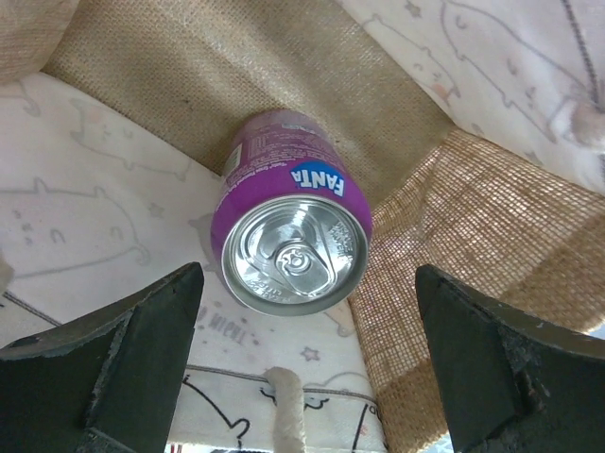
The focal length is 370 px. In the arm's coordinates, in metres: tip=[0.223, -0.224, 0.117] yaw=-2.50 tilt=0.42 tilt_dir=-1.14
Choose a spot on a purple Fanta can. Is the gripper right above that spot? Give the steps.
Purple Fanta can: at (290, 231)
Where the gripper would land: (309, 274)
Error right in the image ≈ -0.007 m
Error up in the image ≈ 0.025 m
Image right, in the arm's axes = (cos(yaw), sin(yaw)) = (cos(-2.50), sin(-2.50)) = (-0.801, -0.598)
Image up, in the arm's axes = (-sin(yaw), cos(yaw)) = (0.598, -0.801)
Move = error right × image right + error up × image up = -0.007 × (-0.801, -0.598) + 0.025 × (0.598, -0.801) = (0.021, -0.016) m
Goal = tip + move = (0.223, -0.224) + (0.021, -0.016) = (0.244, -0.240) m
Length of the move = √(0.021² + (-0.016)²) = 0.026 m
Lined up (within 0.02 m)? 0.026 ≥ 0.02, so no
